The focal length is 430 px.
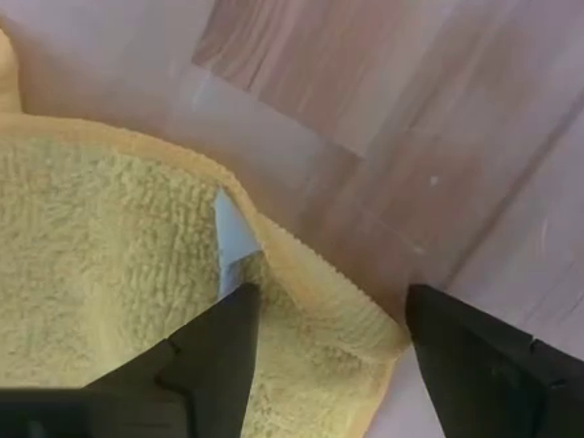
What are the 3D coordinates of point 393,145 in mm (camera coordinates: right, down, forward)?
(21, -16, 92)

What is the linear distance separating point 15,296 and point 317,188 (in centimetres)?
7.9

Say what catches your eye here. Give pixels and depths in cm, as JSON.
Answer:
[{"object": "white label", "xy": [232, 237], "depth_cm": 9.6}, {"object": "hem", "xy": [366, 316], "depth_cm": 10.0}]

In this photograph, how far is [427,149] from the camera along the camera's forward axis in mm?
92

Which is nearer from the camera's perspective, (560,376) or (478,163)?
(560,376)

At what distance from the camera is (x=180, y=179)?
0.094 meters

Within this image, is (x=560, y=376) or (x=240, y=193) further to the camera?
(x=240, y=193)

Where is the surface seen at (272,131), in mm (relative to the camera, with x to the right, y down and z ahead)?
(-4, -19, 93)

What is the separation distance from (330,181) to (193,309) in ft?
0.146

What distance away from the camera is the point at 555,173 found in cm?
9.1

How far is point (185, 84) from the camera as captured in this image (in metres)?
0.091

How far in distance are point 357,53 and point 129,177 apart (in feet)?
0.178

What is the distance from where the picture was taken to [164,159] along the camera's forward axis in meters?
0.092

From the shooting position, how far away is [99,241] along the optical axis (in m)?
0.100

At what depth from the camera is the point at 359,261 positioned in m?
0.102

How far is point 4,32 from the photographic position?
91 millimetres

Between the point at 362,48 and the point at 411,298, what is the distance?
0.057 metres
